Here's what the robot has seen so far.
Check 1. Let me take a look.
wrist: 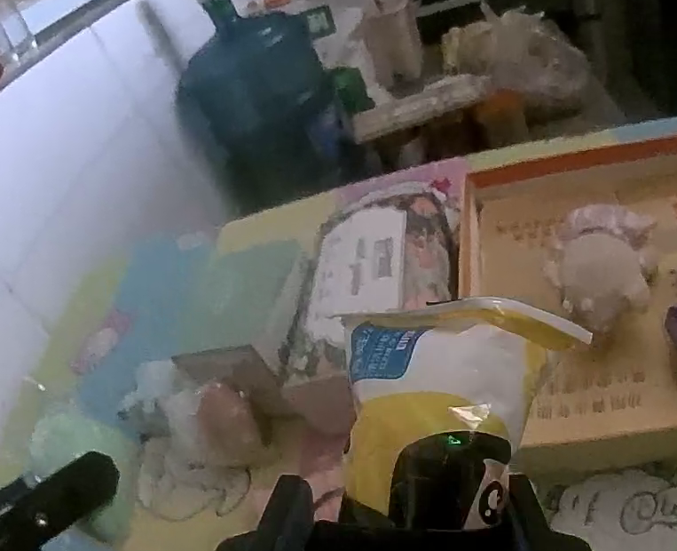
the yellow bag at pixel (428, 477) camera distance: 0.094 m
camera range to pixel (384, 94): 1.333 m
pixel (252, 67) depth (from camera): 0.952 m
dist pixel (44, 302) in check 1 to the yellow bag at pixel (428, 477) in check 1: 0.639 m
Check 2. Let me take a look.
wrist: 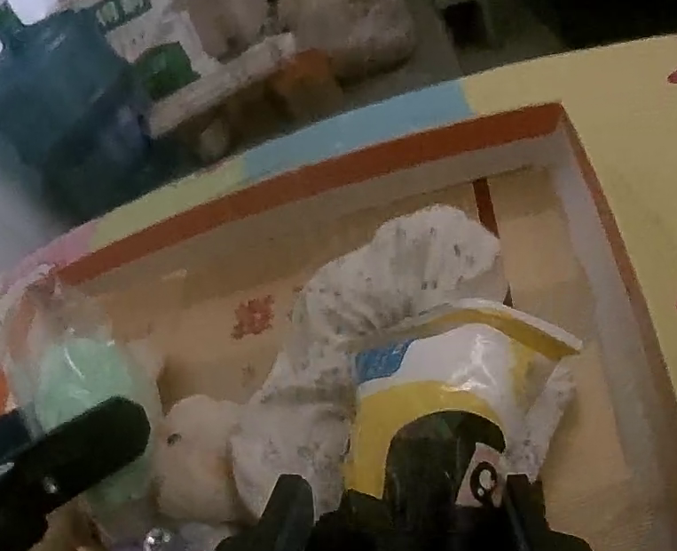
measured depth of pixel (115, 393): 0.152 m
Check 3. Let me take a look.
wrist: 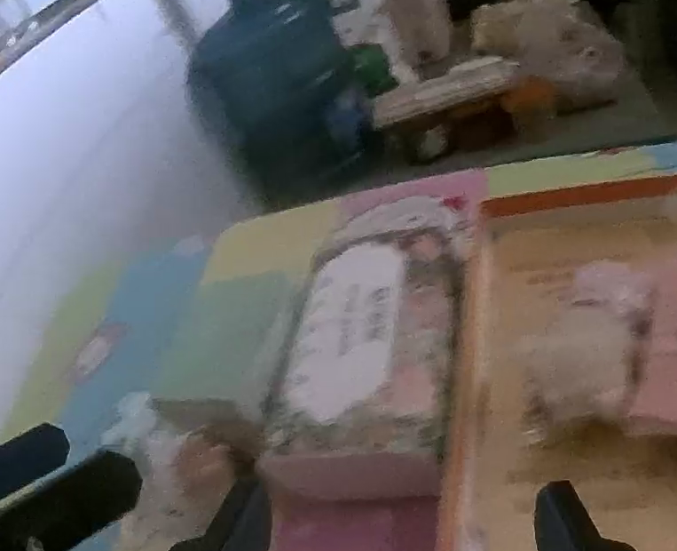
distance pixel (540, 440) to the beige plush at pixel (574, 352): 0.045 m
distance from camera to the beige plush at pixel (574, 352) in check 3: 0.223 m
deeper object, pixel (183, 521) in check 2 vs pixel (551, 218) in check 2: pixel (551, 218) in check 2
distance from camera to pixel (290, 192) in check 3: 1.100 m
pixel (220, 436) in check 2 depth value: 0.159 m
